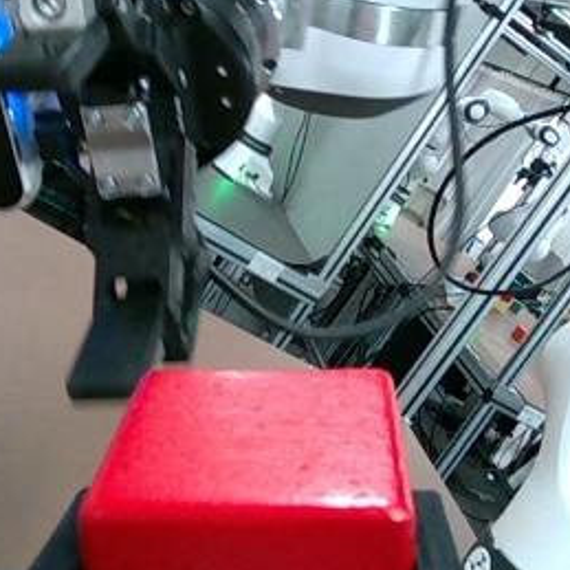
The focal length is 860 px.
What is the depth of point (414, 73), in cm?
45.9
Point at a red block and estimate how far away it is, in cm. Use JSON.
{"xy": [247, 520], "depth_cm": 12.1}
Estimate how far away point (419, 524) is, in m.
0.142
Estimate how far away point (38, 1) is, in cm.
27.7
